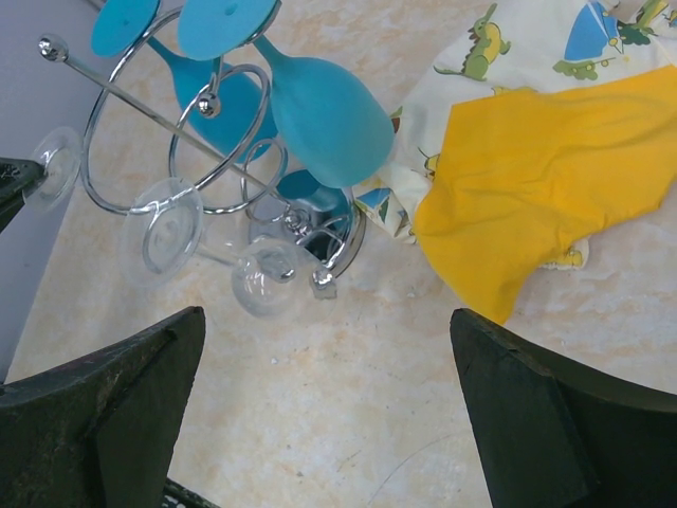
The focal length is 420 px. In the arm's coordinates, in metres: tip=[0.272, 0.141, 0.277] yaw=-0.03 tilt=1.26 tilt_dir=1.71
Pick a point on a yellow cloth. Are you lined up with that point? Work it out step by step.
Yellow cloth: at (540, 180)
Going straight down, the gripper lands at: (460, 370)
Gap right in the image ≈ 0.088 m
Gap up in the image ≈ 0.152 m
Image right, in the arm's axes = (cos(yaw), sin(yaw)) = (cos(-0.03), sin(-0.03)) = (1.000, -0.030)
Image up, in the arm's axes = (-sin(yaw), cos(yaw)) = (0.030, 1.000)
Move = gap right * image right + gap up * image up = 0.088 * (1.000, -0.030) + 0.152 * (0.030, 1.000) = (0.093, 0.149) m
Goal = tip + move = (0.272, 0.141) + (0.093, 0.149) = (0.365, 0.290) m
Distance to move = sqrt(0.093^2 + 0.149^2) = 0.176 m
Lined up (within 0.02 m)? 0.176 >= 0.02, so no
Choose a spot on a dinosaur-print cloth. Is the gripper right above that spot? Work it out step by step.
Dinosaur-print cloth: at (508, 48)
Going straight down, the gripper lands at: (460, 370)
Gap right in the image ≈ 0.082 m
Gap up in the image ≈ 0.283 m
Image right, in the arm's axes = (cos(yaw), sin(yaw)) = (cos(-0.03), sin(-0.03)) = (1.000, -0.030)
Image up, in the arm's axes = (-sin(yaw), cos(yaw)) = (0.030, 1.000)
Move = gap right * image right + gap up * image up = 0.082 * (1.000, -0.030) + 0.283 * (0.030, 1.000) = (0.090, 0.281) m
Goal = tip + move = (0.272, 0.141) + (0.090, 0.281) = (0.362, 0.422) m
Distance to move = sqrt(0.090^2 + 0.281^2) = 0.295 m
Lined up (within 0.02 m)? 0.295 >= 0.02, so no
